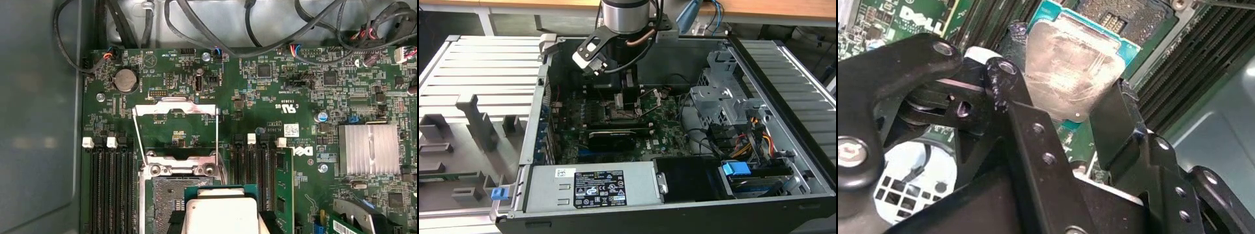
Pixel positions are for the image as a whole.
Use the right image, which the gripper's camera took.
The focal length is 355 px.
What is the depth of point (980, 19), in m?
0.206
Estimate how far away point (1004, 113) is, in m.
0.091
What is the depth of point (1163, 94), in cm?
23.6
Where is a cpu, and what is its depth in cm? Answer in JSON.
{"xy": [1069, 67], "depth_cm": 14.3}
